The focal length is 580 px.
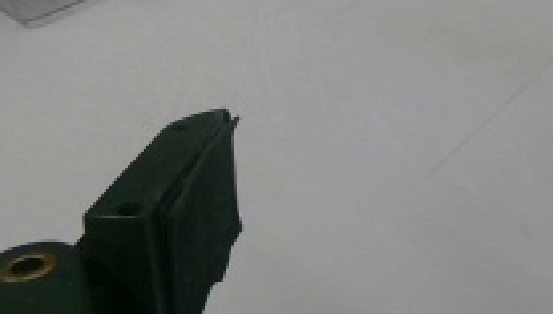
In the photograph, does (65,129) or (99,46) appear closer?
(65,129)

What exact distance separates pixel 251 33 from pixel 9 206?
14.7 cm

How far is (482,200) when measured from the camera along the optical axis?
7.89 inches

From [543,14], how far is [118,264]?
0.948ft

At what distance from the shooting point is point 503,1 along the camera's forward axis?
31.1cm

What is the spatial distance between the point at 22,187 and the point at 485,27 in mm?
229

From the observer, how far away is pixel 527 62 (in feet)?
0.858

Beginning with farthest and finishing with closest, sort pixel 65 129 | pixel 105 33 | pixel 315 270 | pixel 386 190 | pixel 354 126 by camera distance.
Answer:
1. pixel 105 33
2. pixel 65 129
3. pixel 354 126
4. pixel 386 190
5. pixel 315 270

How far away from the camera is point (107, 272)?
74 millimetres

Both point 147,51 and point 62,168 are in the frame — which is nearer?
point 62,168

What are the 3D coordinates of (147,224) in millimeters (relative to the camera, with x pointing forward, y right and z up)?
(71, -15, -8)

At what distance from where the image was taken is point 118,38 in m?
0.329

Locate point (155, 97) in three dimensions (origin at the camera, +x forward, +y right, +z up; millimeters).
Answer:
(280, -55, 28)

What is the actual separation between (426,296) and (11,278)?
132mm

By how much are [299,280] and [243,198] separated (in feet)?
0.147

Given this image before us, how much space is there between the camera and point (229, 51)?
1.000 ft

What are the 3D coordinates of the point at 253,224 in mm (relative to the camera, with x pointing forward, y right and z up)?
(209, -7, -24)

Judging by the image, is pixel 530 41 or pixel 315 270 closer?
pixel 315 270

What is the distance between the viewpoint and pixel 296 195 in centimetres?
21.7

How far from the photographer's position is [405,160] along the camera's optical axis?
0.223m

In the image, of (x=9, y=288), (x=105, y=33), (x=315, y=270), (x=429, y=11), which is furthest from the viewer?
(x=105, y=33)

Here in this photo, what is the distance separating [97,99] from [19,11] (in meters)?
0.106

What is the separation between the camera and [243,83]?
11.02 inches
